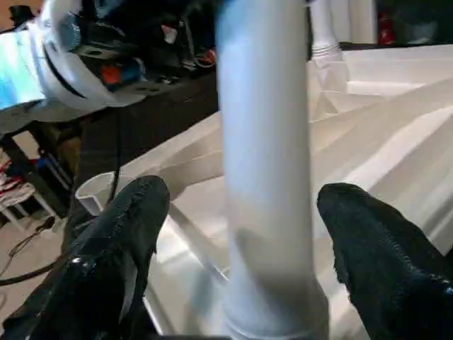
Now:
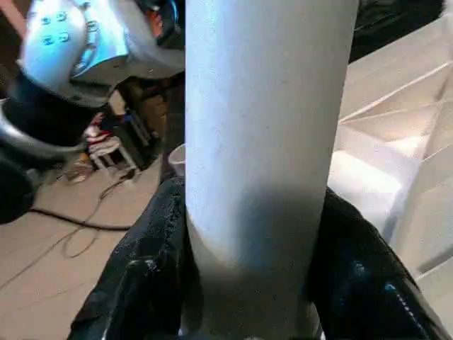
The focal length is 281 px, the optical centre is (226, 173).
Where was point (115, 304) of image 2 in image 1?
on the gripper
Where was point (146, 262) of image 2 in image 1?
on the gripper
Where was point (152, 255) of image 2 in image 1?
on the gripper
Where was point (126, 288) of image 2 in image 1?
on the gripper
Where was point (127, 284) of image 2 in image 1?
on the gripper
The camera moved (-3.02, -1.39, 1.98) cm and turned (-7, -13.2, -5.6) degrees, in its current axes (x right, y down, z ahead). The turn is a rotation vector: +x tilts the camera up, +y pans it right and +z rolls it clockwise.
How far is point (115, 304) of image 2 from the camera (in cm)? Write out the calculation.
Match in image 1: it moves with the camera, so can't triangulate
Depth by eye ≈ 5.2 cm
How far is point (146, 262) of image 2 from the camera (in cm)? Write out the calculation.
Match in image 1: it moves with the camera, so can't triangulate
Depth by eye ≈ 6.0 cm
